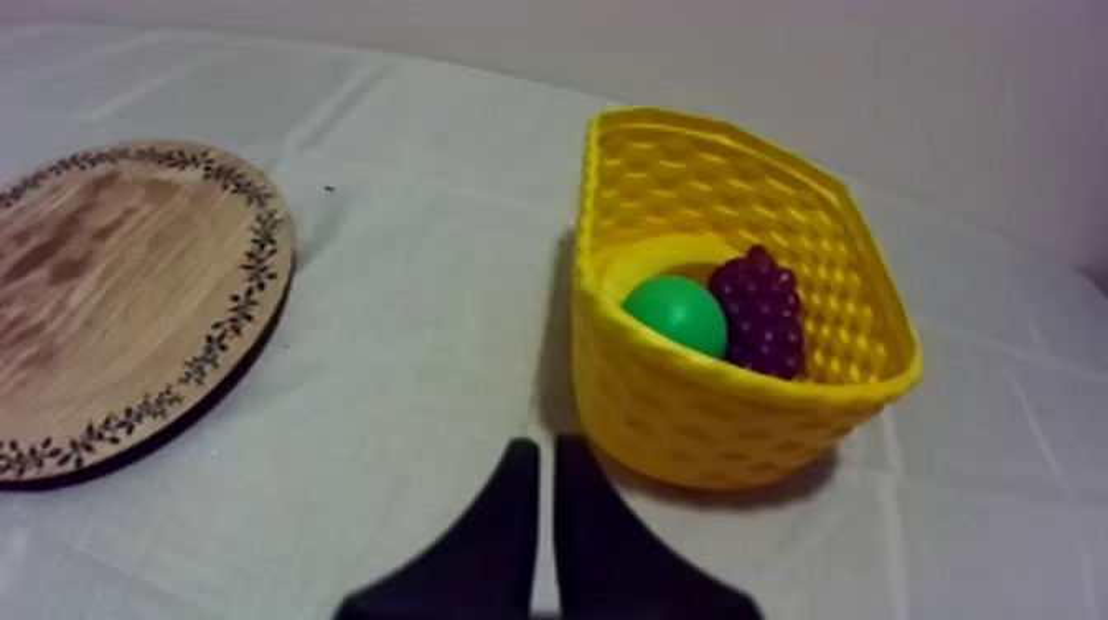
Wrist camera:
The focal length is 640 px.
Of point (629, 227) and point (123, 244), point (123, 244) is lower.
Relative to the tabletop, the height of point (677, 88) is 3.0 cm.
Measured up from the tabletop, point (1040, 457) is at 0.0 cm.
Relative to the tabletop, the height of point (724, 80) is 5.4 cm.
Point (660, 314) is 5.0 cm above the tabletop.
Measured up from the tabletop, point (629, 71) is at 3.4 cm.
